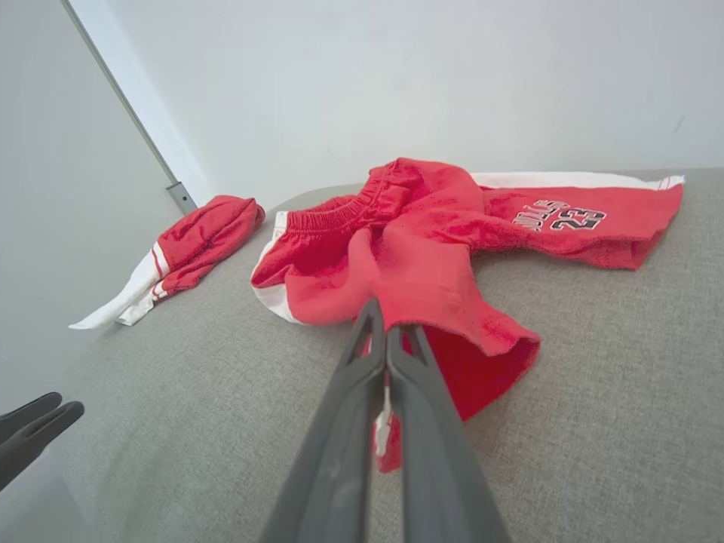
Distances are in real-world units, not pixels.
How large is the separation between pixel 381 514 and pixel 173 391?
8.84 inches

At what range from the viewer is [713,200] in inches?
9.38

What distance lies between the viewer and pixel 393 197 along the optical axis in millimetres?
355

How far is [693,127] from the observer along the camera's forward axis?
0.400 m

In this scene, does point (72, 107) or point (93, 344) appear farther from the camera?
point (72, 107)

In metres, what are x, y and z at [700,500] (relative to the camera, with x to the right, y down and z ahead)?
(0.123, 0.083, 0.112)

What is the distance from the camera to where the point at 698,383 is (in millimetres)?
142

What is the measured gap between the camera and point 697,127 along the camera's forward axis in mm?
398

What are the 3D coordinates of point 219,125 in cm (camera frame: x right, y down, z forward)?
(-35.4, -36.4, 99.1)

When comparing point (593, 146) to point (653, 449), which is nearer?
point (653, 449)

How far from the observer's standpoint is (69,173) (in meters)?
0.923

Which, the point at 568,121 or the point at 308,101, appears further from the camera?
the point at 308,101

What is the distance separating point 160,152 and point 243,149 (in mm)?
283

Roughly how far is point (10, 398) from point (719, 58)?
52.97 inches

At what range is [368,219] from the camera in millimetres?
343

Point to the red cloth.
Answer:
(429, 249)

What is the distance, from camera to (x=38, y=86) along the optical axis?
2.877 ft

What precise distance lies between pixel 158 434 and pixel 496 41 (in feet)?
1.920
